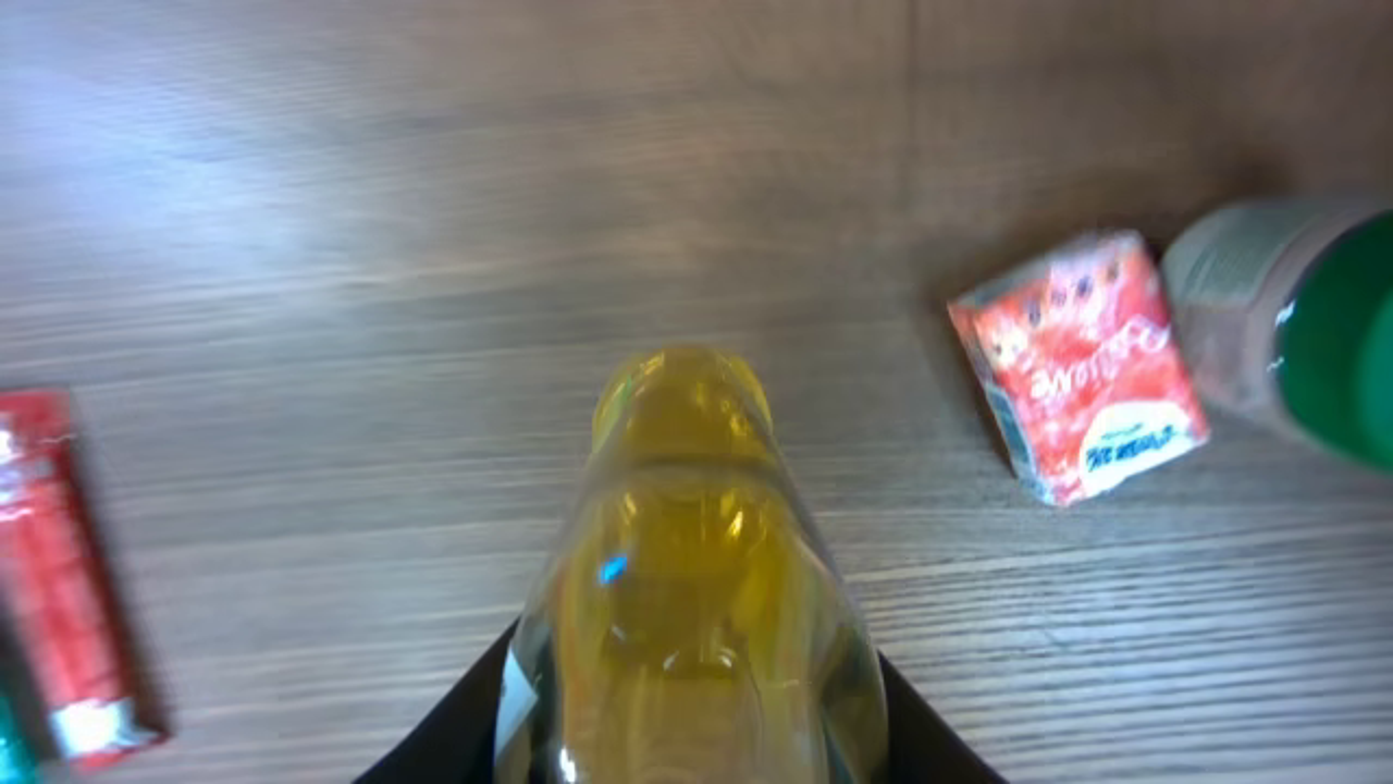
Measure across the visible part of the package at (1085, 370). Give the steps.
Real size: about 7.6 cm
Opposite edges: (1039, 260), (1129, 475)
Size in the image = sqrt((1129 - 1039)^2 + (475 - 260)^2) = 233 px
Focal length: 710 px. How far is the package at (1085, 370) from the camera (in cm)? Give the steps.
Distance = focal length * real size / size in the image = 710 * 7.6 / 233 = 23.2 cm
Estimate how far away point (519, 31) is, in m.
0.22
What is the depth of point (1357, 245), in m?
0.17
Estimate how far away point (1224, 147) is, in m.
0.23
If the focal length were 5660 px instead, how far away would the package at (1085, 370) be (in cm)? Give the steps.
Distance = focal length * real size / size in the image = 5660 * 7.6 / 233 = 184.6 cm
